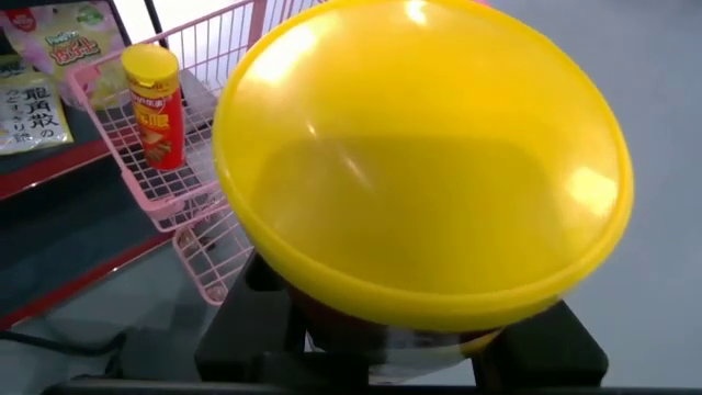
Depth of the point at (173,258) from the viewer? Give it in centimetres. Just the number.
114.2

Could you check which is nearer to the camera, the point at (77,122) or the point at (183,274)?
point at (77,122)

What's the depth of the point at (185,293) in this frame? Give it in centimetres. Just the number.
111.4

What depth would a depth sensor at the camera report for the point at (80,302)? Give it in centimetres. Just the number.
104.4

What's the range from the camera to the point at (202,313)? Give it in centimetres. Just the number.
110.6

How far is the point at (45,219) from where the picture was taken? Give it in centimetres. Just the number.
101.1

